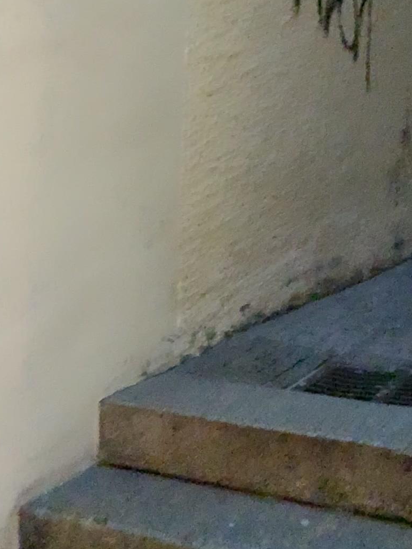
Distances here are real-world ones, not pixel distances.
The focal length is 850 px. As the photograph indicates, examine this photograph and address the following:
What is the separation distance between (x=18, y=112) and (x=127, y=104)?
483 mm

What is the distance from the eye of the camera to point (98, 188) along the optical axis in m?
2.34

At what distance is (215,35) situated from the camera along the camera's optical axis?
2863mm

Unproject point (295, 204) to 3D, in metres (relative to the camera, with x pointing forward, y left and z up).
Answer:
(3.59, -0.38, 0.30)

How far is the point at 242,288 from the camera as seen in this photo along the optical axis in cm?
322

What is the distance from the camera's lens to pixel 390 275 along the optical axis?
473 cm

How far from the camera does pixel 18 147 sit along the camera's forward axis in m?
2.02

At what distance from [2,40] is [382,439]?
1306 millimetres

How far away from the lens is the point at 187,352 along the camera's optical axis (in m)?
2.87

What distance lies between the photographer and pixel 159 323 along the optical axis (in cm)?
271

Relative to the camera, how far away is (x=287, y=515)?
2.07 meters

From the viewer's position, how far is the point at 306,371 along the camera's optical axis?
111 inches

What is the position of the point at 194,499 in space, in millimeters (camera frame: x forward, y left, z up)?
(2172, 28, -554)

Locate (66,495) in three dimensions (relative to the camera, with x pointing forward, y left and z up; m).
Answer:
(2.19, 0.35, -0.55)
